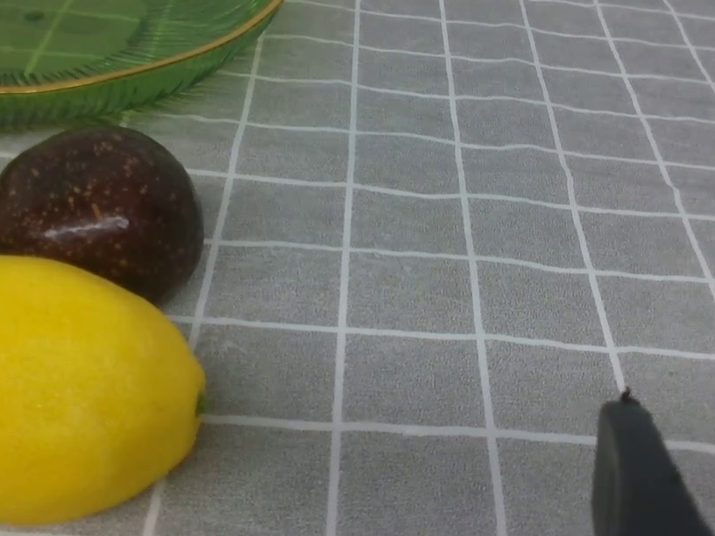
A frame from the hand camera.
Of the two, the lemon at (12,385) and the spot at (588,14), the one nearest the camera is the lemon at (12,385).
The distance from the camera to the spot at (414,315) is twenty-eight centimetres.
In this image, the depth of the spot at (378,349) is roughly twenty-seven centimetres.
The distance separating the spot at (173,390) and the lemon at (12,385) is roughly four centimetres.
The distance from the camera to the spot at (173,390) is twenty-one centimetres.
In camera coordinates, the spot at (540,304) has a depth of twenty-nine centimetres.
